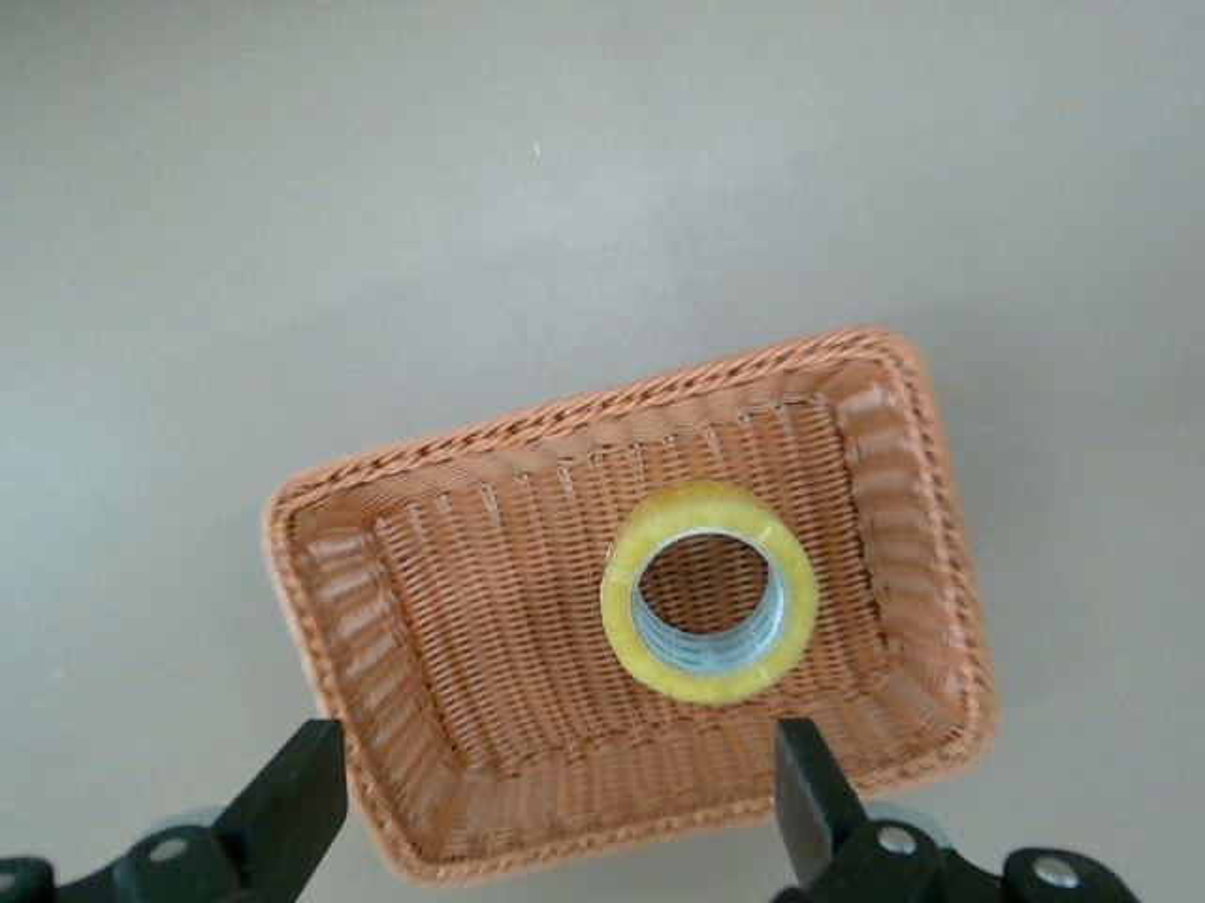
Operator: From the image, estimate how long the brown basket really is. (in m) No need to be exact.
Robot: Approximately 0.34 m.
Operator: Measure the width of the brown basket from the image. (in m) No need to be exact.
Robot: Approximately 0.24 m.
Operator: The tape is how far from the camera (m)? No need to be exact.
Robot: Approximately 0.38 m.
Operator: Range to the brown basket (m)? No need to be exact.
Robot: Approximately 0.43 m.
